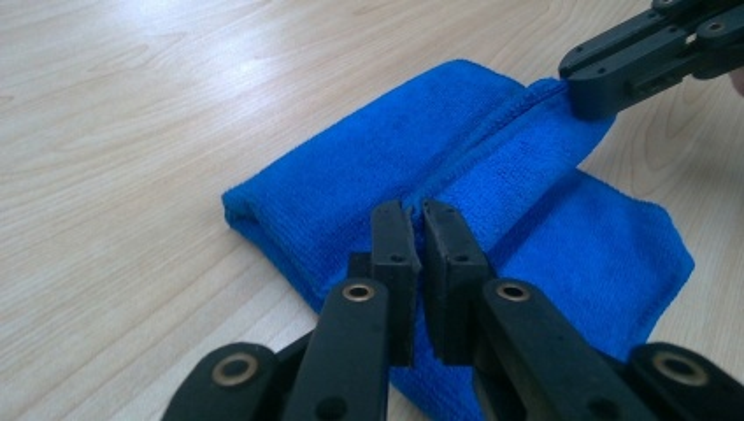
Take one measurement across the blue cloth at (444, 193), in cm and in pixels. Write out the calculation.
Physical size ≈ 19.1 cm
Edge pixels: (269, 166), (675, 230)
Size in pixels = √((675 − 269)² + (230 − 166)²) = 411 px
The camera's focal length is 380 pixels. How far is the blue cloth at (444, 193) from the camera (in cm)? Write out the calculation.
Distance = focal length × physical size ÷ size in pixels = 380 × 19.1 ÷ 411 = 17.7 cm
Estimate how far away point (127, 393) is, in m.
0.126
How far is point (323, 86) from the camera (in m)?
0.230
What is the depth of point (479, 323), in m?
0.071
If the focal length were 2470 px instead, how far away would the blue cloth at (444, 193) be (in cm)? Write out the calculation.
Distance = focal length × physical size ÷ size in pixels = 2470 × 19.1 ÷ 411 = 114.8 cm
